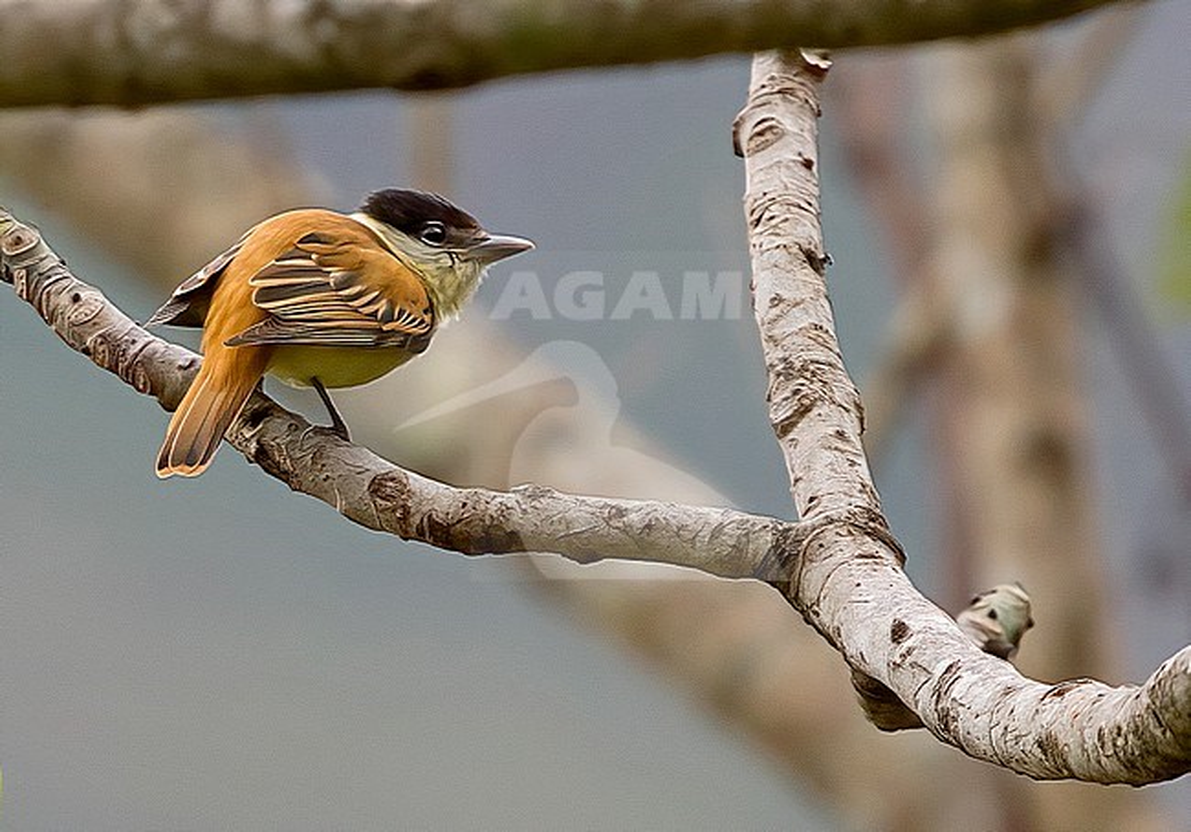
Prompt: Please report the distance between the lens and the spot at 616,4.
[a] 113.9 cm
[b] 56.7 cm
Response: [b] 56.7 cm

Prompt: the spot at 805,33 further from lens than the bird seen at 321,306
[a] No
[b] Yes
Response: [a] No

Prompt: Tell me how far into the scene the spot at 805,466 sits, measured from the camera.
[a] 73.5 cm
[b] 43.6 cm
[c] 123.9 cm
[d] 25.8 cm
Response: [a] 73.5 cm

